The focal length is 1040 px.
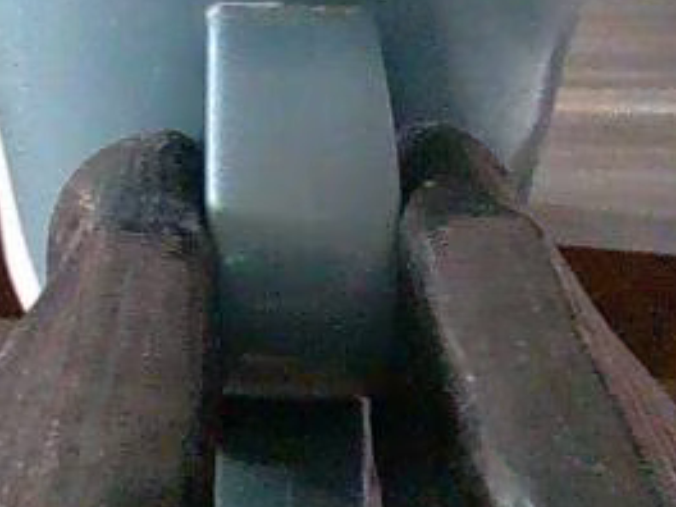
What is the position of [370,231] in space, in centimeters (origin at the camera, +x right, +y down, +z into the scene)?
(0.2, -0.2, 7.5)

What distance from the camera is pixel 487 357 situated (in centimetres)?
6.5

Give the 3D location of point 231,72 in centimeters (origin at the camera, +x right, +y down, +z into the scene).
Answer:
(-0.8, -1.4, 8.0)

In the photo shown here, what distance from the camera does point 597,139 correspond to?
343 mm

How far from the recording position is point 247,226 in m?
0.07

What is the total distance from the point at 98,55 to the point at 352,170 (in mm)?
30

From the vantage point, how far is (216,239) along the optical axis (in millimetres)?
74

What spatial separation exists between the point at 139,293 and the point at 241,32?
0.03m

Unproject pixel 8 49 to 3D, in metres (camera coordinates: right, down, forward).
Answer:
(-0.033, -0.021, 0.101)

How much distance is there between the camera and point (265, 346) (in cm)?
7.5

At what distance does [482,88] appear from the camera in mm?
102

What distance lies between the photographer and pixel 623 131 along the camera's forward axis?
13.74 inches

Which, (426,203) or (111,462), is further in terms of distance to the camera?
(426,203)

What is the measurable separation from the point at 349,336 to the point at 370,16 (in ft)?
0.09

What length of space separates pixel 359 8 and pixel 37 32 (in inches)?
1.27

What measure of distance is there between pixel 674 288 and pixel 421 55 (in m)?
0.28

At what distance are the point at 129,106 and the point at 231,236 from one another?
0.087ft

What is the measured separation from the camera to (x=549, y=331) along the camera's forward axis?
0.07 metres

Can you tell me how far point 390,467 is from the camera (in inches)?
3.20
